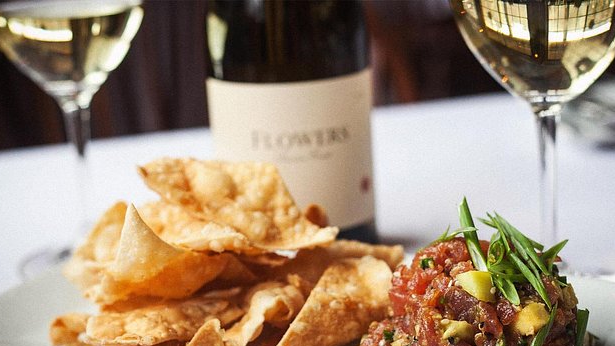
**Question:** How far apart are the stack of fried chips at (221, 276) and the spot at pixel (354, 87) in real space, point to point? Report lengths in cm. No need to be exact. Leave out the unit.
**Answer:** 16

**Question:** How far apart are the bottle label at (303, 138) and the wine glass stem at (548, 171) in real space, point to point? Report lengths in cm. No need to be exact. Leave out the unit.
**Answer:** 14

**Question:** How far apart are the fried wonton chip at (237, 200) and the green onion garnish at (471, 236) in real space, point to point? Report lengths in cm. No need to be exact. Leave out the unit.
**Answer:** 13

